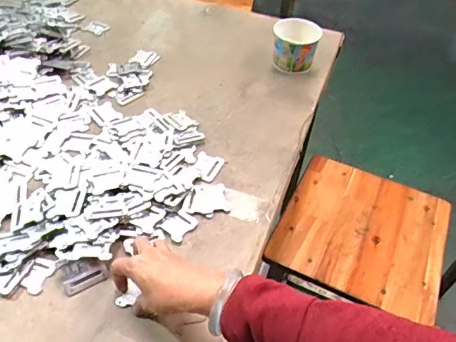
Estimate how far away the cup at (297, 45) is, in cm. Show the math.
Opposite edges: (297, 17), (297, 73)
True size: about 11.1 cm
Size in the image = 73 - 17 = 56 px
Focal length: about 420 px
Distance = focal length * true size / size in the image = 420 * 11.1 / 56 = 83.2 cm
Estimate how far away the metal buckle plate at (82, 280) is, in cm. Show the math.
Opposite edges: (64, 291), (106, 269)
True size: about 5.7 cm
Size in the image = sqrt((106 - 64)^2 + (291 - 269)^2) = 47 px
Distance = focal length * true size / size in the image = 420 * 5.7 / 47 = 50.9 cm
